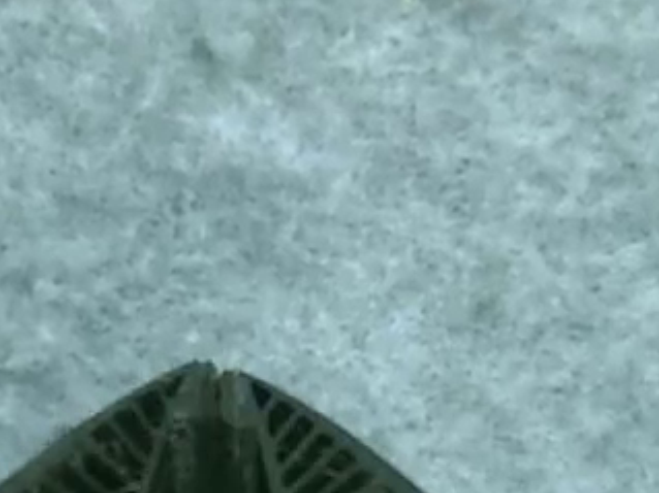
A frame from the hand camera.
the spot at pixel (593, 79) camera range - 12.6 cm.
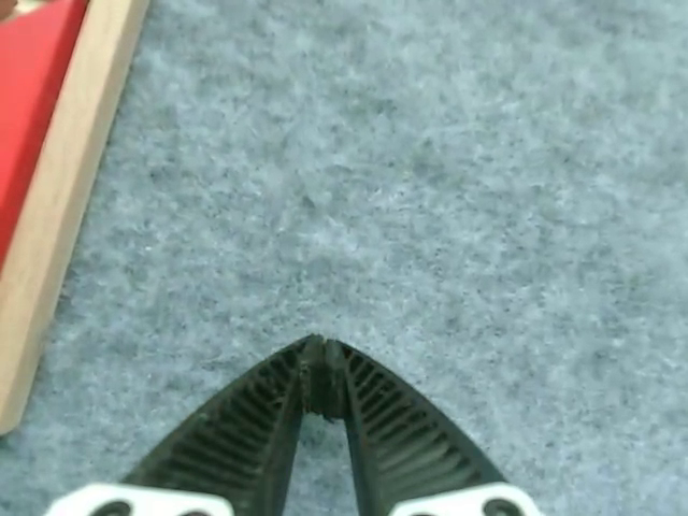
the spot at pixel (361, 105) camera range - 13.1 cm.
